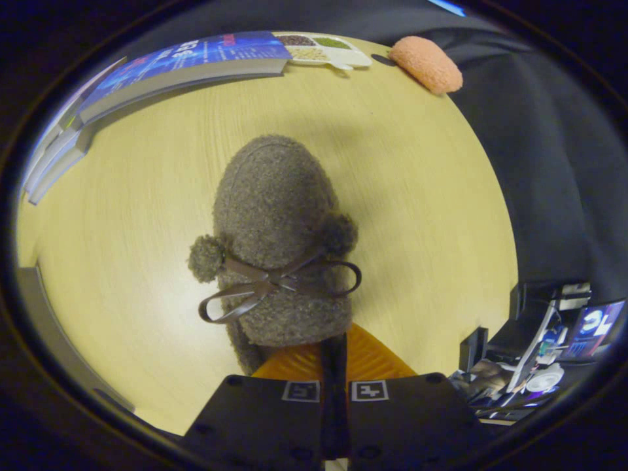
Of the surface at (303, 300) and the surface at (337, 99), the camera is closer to the surface at (303, 300).
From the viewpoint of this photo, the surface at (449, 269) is 0.222 metres away.
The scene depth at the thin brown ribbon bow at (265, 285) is 0.095 metres.
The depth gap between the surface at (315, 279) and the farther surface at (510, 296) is 0.172 metres.
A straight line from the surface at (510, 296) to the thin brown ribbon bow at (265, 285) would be 0.454 metres long.
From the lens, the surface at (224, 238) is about 0.110 metres away.
